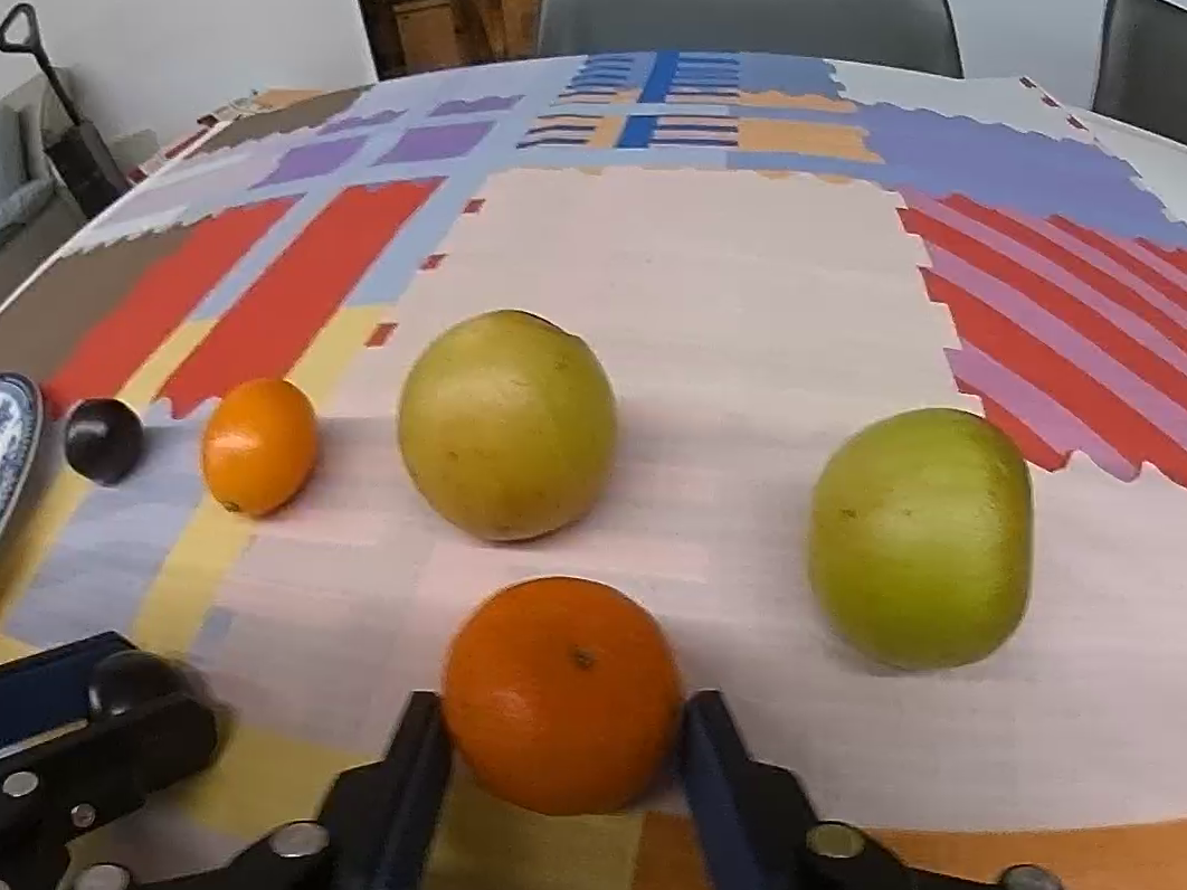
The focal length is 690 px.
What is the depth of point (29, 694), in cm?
11.7
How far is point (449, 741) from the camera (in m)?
0.114
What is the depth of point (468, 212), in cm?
27.9
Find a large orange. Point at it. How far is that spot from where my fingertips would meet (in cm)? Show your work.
Where the fingertips would meet: pixel (571, 716), depth: about 12.9 cm
Large orange: pixel (557, 675), depth: about 10.2 cm
Ahead = object depth - fingertip depth = 10.2 - 12.9 = -2.7 cm
Right of the fingertips: about -0.2 cm
Down from the fingertips: about -1.4 cm
Distance = sqrt(ahead^2 + right^2 + down^2) = sqrt((-2.7)^2 + (-0.2)^2 + (-1.4)^2) = 3.0 cm
